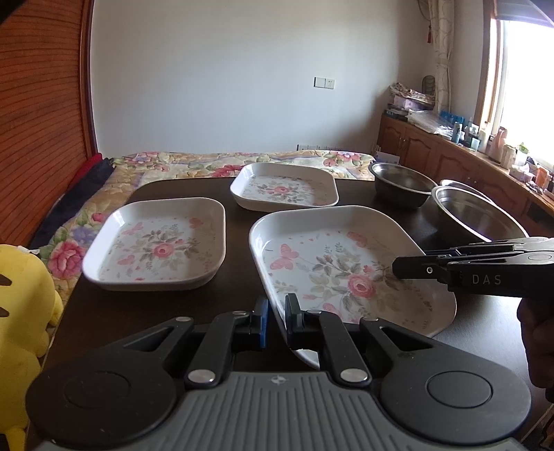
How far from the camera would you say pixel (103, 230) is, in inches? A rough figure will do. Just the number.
10
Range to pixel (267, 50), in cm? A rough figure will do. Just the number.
160
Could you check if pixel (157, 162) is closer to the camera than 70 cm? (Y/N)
N.
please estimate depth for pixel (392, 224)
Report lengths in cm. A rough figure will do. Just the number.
22
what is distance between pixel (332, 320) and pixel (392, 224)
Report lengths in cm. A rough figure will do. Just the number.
15
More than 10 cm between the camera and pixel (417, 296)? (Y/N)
Y.
